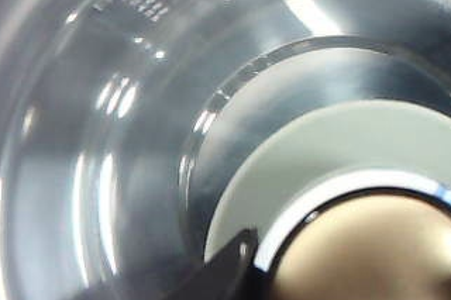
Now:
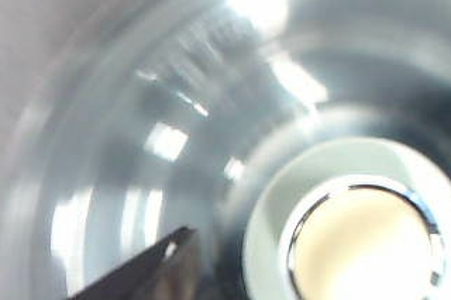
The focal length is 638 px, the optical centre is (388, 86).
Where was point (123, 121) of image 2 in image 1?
[50, 71]
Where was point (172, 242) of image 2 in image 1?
on the gripper
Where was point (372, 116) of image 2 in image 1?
[378, 54]
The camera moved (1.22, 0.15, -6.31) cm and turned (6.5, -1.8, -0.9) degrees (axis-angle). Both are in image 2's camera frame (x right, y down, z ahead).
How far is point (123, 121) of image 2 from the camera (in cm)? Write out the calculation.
In image 1: (50, 71)
Lens distortion: small
With the camera's turn undone = (50, 71) rotated by (-6.5, 1.8, 0.9) degrees = (74, 138)
Parallax in x = 74 - 123 = -49 px
Pixels from centre = 74 - 388 = -314 px
Depth = (focal length * move right - pixels from centre * move ahead) / parallax = (638 * 1.22 - (-314) * (-6.31)) / (-49) = (778.36 - 1981.34) / (-49) = -1202.98 / (-49) = 24.6 cm
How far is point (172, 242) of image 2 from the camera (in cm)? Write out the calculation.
In image 1: it moves with the camera, so can't triangulate
Depth by eye: about 11.7 cm
